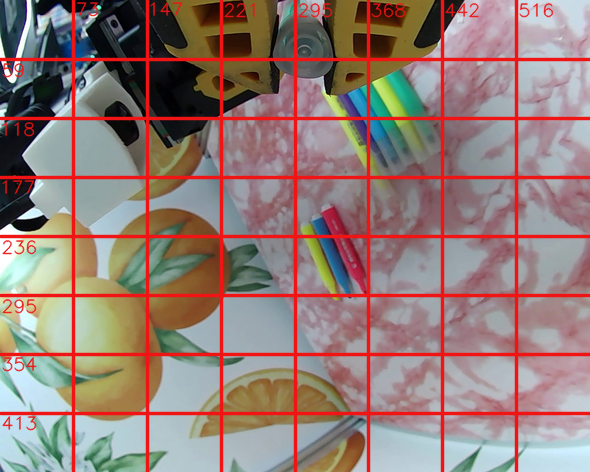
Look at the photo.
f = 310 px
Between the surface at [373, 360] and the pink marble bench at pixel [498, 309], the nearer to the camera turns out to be the pink marble bench at pixel [498, 309].
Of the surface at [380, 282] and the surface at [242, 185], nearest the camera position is the surface at [380, 282].
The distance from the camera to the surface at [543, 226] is 6.9 inches.
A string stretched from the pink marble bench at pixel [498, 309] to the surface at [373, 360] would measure 10.0 inches.
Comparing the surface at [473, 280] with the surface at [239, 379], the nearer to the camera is the surface at [473, 280].
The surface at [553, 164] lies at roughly 6.1 inches from the camera.
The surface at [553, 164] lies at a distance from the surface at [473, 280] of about 5.2 inches.
